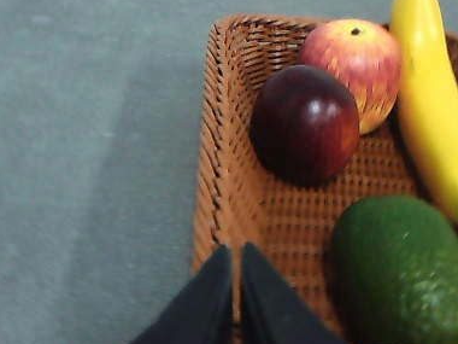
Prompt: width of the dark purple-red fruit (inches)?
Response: about 2.4 in

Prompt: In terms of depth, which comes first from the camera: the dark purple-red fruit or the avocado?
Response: the avocado

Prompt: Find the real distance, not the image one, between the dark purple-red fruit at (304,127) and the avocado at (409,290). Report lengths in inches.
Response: about 4.4 in

